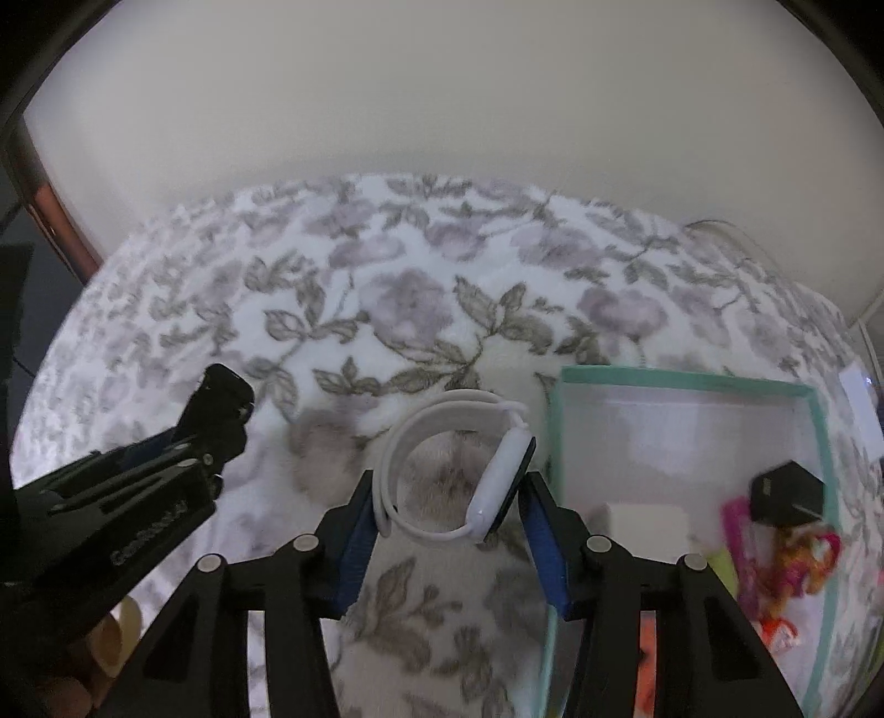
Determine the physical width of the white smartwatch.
Approximately 4.4 centimetres

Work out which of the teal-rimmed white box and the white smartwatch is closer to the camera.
The white smartwatch

